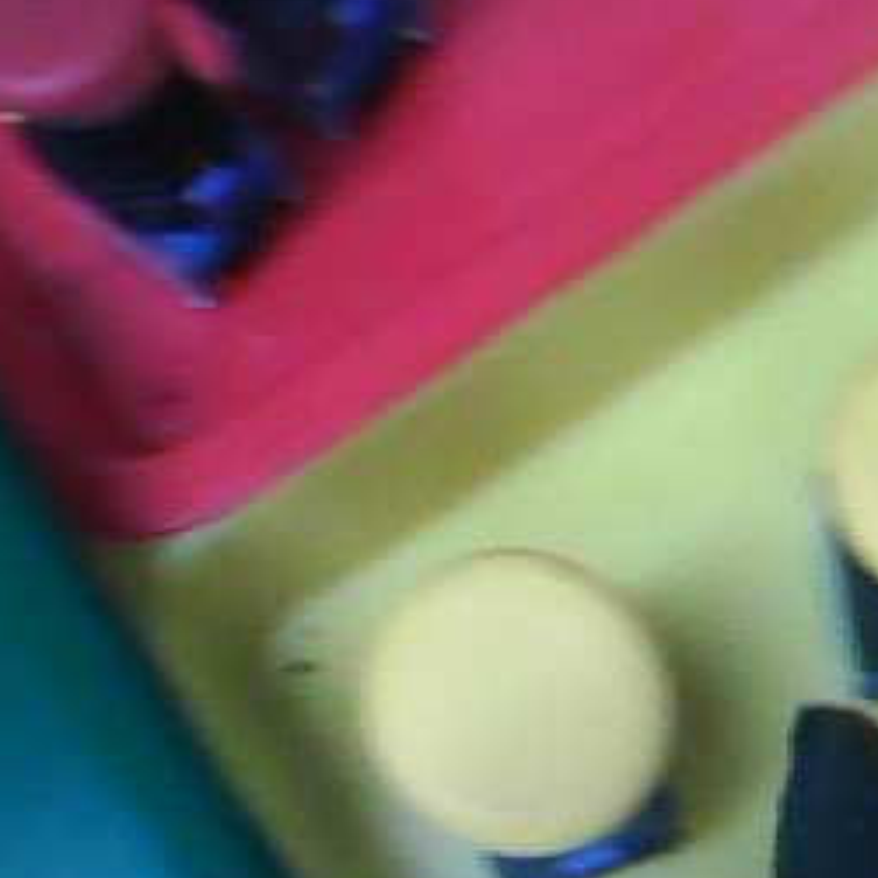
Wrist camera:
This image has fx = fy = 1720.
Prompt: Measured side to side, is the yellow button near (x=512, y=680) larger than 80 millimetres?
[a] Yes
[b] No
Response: b

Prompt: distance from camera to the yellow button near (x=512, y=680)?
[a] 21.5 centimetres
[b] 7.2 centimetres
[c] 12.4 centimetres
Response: a

